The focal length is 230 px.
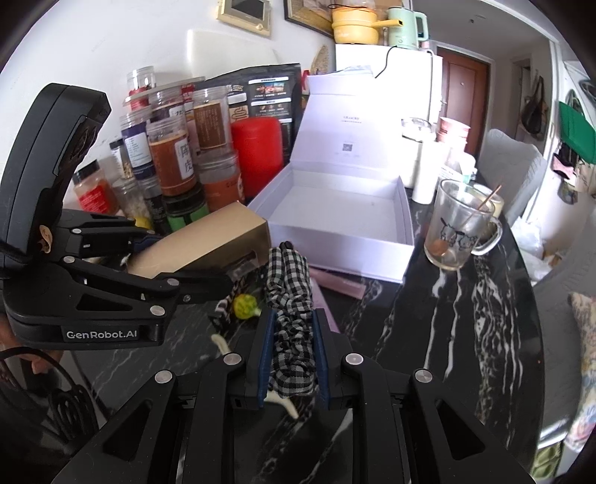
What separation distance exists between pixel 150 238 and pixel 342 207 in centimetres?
32.8

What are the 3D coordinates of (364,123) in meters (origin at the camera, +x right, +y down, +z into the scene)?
(0.154, -0.281, 0.419)

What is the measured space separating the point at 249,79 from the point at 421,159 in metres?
0.396

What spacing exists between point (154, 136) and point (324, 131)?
338mm

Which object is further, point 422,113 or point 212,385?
point 422,113

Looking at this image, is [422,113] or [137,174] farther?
[422,113]

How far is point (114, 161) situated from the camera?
31.4 cm

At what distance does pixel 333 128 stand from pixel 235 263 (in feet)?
1.359

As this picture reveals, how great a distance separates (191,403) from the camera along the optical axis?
0.060 m

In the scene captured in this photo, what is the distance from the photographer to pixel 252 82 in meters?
0.390

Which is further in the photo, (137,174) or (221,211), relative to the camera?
(137,174)

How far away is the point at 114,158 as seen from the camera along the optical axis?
30.5 centimetres

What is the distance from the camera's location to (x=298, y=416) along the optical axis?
0.162 metres

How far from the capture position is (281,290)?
0.131m

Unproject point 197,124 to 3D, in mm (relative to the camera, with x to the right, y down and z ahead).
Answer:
(-153, -208, 303)

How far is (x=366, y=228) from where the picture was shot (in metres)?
0.351

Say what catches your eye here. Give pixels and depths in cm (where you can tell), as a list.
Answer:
- black-and-white checked scrunchie (289, 298): 12.4 cm
- cream hair clip (220, 343): 20.4 cm
- glass mug (458, 231)
- white box (335, 209): 39.6 cm

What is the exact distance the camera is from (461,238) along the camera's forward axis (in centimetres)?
23.2
